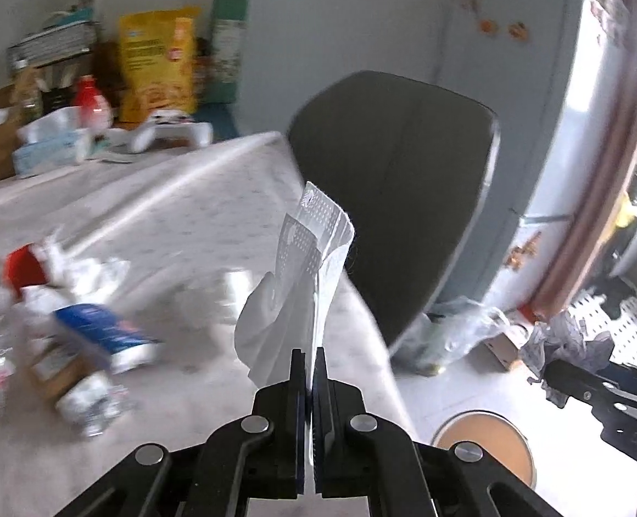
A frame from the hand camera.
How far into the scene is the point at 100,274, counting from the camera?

26.3 centimeters

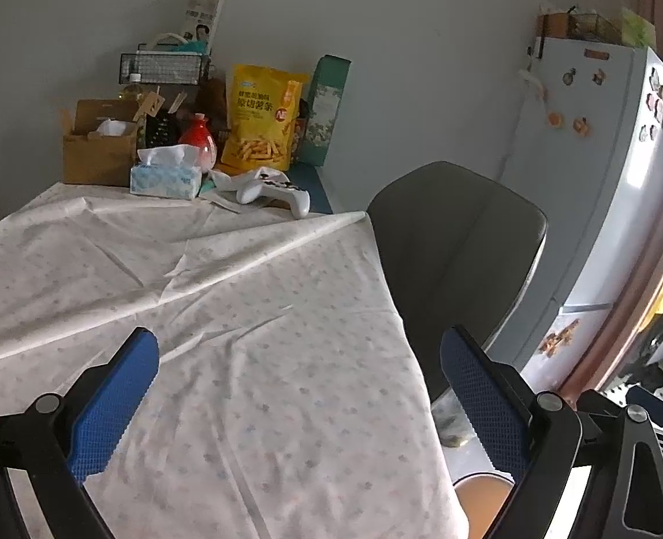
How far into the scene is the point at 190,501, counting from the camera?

22.0 centimeters

